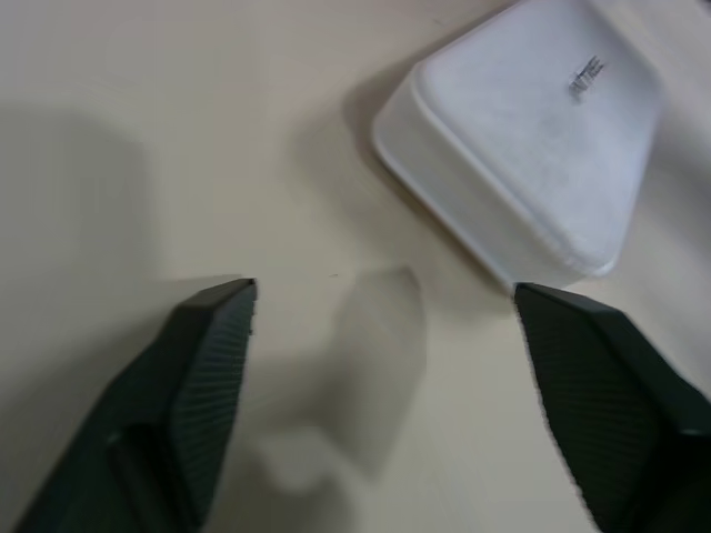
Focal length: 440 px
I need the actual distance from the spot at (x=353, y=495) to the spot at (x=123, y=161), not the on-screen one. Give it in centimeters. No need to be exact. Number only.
9

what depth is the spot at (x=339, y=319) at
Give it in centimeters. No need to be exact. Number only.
11

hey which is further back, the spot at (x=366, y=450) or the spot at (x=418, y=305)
spot at (x=418, y=305)

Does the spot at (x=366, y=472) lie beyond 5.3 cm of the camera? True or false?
true

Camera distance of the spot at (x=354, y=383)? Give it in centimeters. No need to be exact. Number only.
11

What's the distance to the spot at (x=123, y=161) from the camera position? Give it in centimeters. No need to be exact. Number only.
10

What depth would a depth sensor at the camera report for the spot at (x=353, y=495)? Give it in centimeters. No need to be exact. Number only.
10

